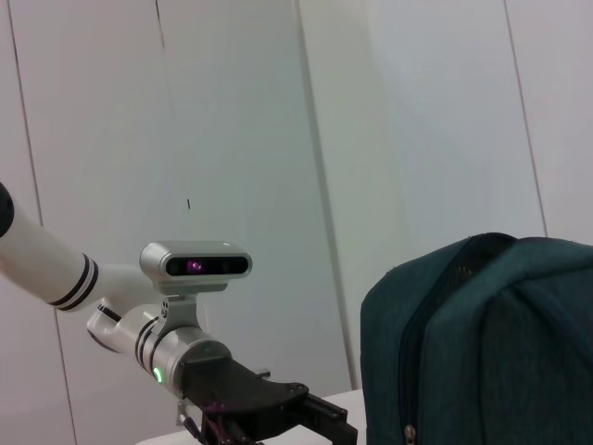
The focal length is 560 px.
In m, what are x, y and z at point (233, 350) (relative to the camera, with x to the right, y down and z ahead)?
(-0.192, 0.348, 1.547)

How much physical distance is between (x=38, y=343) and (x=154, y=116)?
2.199 ft

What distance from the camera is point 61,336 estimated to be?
4.865 ft

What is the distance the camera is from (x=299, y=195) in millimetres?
1585

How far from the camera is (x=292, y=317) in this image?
1.571m

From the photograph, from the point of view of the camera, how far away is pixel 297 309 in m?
1.573

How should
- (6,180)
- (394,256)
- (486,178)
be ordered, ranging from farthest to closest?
(6,180) → (394,256) → (486,178)

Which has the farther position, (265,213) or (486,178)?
(265,213)

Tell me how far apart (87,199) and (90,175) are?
6.5 cm

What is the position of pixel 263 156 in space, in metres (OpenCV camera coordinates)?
(-0.111, -0.192, 1.575)

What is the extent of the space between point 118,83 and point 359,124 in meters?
0.672

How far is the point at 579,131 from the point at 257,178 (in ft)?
3.246

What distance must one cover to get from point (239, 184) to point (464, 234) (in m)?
0.778

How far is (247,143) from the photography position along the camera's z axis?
1570mm

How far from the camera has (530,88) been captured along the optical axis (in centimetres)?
76.5

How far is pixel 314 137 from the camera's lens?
1.595m

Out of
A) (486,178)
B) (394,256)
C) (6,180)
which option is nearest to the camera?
(486,178)

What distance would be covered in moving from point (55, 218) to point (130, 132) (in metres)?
0.299

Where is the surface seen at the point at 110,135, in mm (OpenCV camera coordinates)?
(-515, -238, 1513)

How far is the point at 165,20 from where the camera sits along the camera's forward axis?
5.070ft

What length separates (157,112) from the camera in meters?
1.535

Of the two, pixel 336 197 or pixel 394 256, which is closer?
pixel 394 256
